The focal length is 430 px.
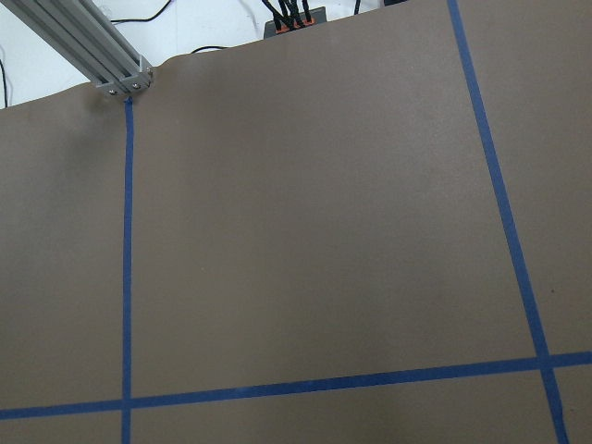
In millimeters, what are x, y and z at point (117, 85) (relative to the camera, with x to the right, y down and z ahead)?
(-222, -167, 528)

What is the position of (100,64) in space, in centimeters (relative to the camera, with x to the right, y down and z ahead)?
(-22.7, -18.1, 49.3)

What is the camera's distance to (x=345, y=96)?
0.471 metres

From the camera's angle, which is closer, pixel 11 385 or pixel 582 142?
pixel 582 142

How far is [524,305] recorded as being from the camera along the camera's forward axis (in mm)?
371

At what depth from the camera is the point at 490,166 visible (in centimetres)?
41.2

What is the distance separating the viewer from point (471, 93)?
1.433 feet

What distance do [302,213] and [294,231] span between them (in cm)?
2.1

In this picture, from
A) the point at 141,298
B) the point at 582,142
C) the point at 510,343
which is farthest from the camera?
the point at 141,298

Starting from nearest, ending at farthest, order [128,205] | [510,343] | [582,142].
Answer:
[510,343], [582,142], [128,205]

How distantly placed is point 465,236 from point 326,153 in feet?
0.539

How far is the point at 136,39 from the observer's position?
719 millimetres

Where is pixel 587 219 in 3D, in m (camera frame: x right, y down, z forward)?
(0.259, -0.001, 0.378)

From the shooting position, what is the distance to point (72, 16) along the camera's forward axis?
1.402ft

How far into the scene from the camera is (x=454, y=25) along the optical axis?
46.4cm

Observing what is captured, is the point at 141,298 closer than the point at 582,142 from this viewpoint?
No

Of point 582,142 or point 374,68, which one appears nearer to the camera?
point 582,142

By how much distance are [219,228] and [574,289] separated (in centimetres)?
34.0

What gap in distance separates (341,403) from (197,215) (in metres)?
0.245

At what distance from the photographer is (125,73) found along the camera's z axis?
20.29 inches

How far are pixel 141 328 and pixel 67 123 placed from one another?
297 millimetres

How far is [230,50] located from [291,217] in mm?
235

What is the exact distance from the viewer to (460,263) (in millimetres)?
393
